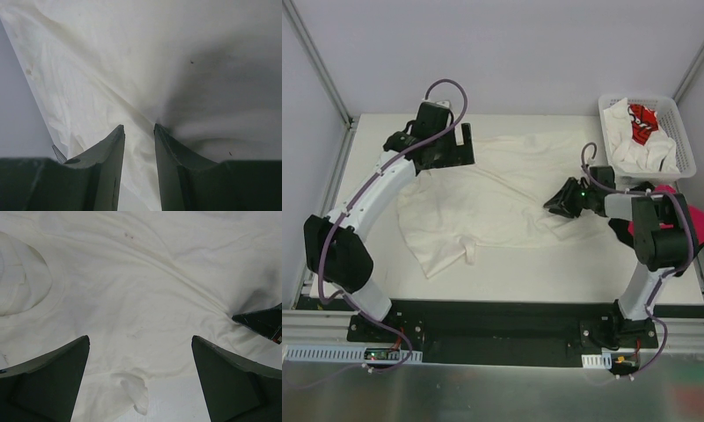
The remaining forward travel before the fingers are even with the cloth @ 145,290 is 18.3 centimeters.
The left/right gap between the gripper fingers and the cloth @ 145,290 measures 0.9 centimeters to the right.
